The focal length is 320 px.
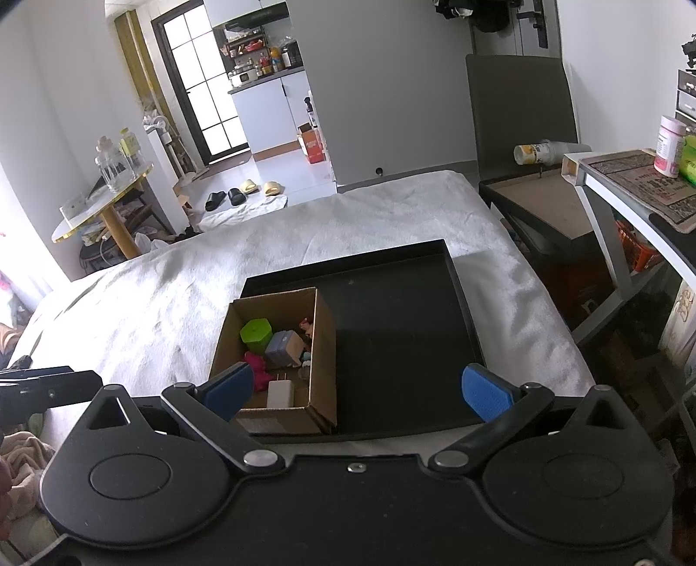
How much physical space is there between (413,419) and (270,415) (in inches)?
7.27

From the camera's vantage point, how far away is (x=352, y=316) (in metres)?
0.557

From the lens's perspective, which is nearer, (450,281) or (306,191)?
(450,281)

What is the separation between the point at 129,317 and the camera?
73.2 cm

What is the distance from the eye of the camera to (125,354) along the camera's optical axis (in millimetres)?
623

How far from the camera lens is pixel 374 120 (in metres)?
1.607

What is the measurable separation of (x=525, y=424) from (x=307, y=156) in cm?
259.9

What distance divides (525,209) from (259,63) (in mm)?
2921

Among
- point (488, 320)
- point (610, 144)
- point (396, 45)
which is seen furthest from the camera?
point (396, 45)

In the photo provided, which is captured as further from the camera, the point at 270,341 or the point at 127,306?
the point at 127,306

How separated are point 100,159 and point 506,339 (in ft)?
4.383

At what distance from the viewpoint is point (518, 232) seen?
2.219 ft

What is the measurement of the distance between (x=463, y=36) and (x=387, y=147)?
0.803 metres

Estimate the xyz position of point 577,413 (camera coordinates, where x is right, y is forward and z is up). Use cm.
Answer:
(5.6, 6.3, -3.2)

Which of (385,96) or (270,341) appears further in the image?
(385,96)

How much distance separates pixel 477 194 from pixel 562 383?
1.747 ft

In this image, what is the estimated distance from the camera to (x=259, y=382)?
462mm

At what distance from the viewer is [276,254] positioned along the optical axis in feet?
2.538

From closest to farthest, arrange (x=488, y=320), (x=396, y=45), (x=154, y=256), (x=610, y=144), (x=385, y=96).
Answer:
(x=488, y=320) → (x=610, y=144) → (x=154, y=256) → (x=396, y=45) → (x=385, y=96)

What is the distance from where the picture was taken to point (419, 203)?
0.779 meters

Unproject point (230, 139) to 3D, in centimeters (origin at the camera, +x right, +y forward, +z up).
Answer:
(-137.5, 308.6, 159.7)

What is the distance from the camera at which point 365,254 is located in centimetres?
61.7

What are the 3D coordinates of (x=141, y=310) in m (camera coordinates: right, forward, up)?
(-0.590, 0.744, -0.065)
